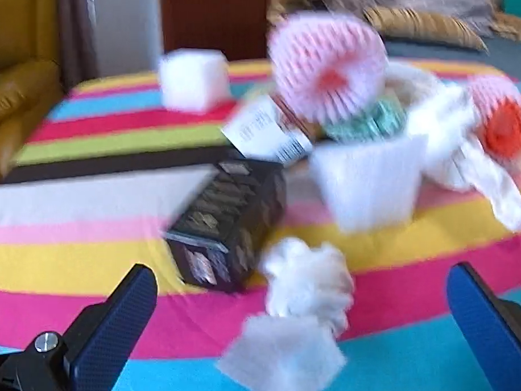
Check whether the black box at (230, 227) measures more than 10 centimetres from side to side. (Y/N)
N
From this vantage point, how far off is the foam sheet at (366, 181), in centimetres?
Approx. 22.3 centimetres
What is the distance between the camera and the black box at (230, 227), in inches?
Approx. 7.4 inches
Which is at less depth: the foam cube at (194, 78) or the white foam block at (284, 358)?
The white foam block
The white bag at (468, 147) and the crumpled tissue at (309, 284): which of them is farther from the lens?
The white bag
